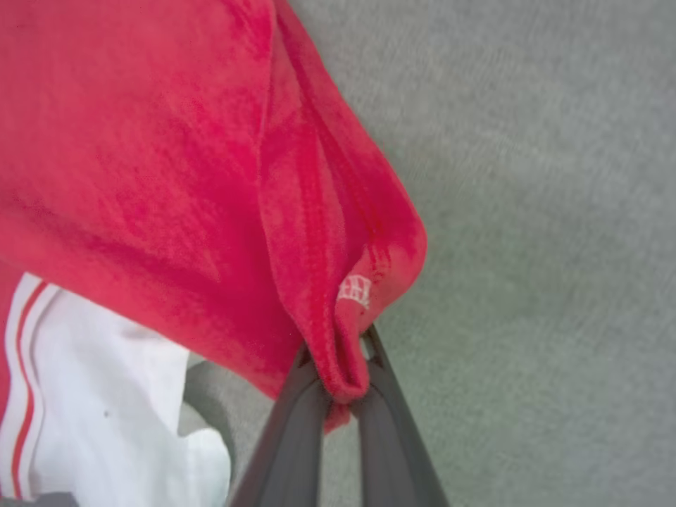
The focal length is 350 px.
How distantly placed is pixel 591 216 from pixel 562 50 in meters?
0.06

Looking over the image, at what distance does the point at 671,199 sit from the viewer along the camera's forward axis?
0.434ft

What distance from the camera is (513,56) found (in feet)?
0.44

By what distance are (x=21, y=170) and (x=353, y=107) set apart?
0.462 feet

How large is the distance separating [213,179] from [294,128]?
1.48 inches

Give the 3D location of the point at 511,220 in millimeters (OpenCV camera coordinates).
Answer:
(67, -13, 135)

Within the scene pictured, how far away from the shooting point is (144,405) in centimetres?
13.2

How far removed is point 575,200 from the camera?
0.13m

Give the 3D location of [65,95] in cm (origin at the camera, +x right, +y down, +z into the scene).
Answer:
(-11.0, -6.4, 14.1)

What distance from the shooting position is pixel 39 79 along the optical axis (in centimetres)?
14.2

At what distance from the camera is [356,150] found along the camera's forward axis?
5.01 inches

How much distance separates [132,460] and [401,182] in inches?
6.01

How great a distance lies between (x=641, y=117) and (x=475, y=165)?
67 mm

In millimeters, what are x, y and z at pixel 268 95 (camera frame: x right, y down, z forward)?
(-25, -58, 131)

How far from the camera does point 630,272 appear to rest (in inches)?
5.23

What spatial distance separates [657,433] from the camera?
13.4 cm

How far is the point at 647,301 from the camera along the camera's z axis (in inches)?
5.23

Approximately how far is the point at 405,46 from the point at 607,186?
94 mm
